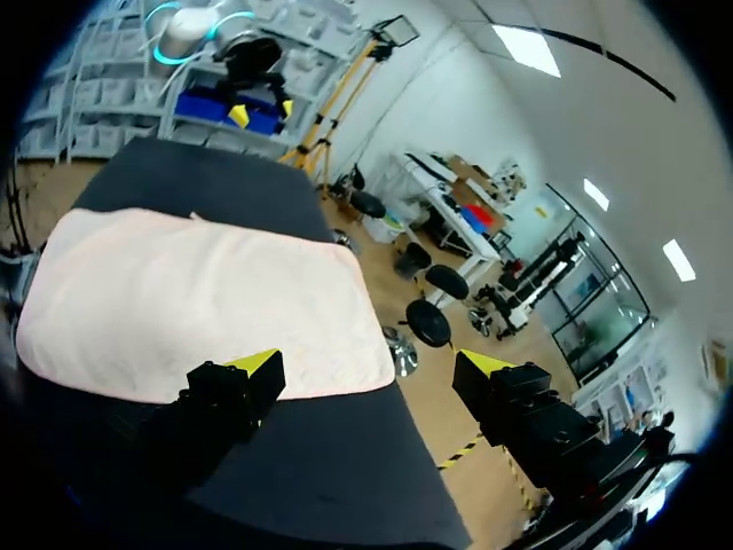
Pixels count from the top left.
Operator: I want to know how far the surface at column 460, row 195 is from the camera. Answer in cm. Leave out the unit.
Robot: 256.2
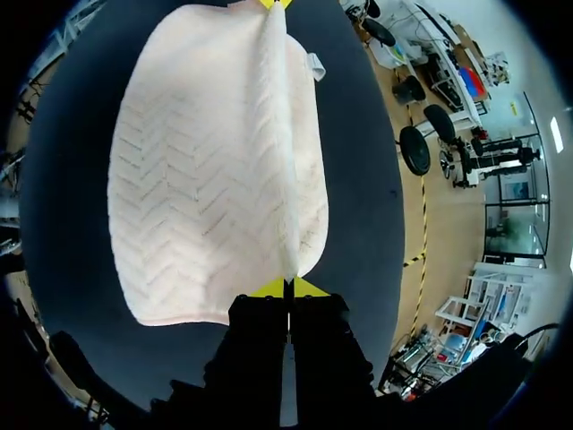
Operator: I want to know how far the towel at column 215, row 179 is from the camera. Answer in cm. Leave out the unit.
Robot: 14.0
